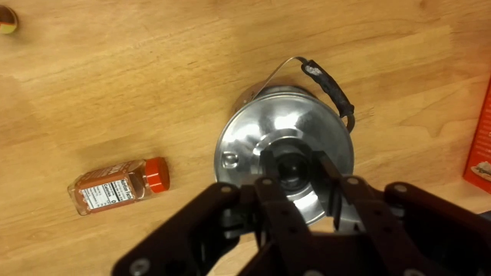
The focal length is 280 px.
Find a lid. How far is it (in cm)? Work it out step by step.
Pixel: (155, 166)
Edges: (153, 158), (161, 191)
Apparent span = √((161 − 153)² + (191 − 158)²) = 34 px
Physical span ≈ 4.2 cm
Depth = focal length × physical span ÷ apparent span = 280 × 4.2 ÷ 34 = 34.6 cm
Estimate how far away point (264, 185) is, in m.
0.124
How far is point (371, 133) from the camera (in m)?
0.388
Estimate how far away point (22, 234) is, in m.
0.383
